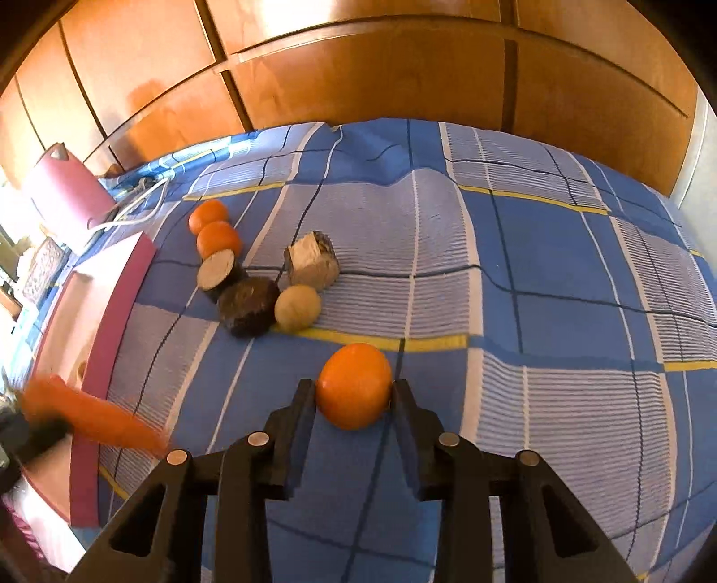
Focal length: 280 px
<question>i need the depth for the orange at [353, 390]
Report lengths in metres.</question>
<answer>I'd say 0.110 metres.</answer>
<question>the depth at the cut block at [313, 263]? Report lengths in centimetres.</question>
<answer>About 16.2 centimetres.</answer>
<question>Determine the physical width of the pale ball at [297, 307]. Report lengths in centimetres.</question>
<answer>2.8 centimetres</answer>
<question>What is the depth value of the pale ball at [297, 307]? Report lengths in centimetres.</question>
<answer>Around 15.7 centimetres.</answer>
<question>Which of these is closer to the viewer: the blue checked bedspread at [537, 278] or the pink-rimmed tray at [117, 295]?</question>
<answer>Going with the blue checked bedspread.</answer>
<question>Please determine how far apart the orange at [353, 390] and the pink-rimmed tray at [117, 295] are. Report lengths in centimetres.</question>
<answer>They're about 23.8 centimetres apart.</answer>
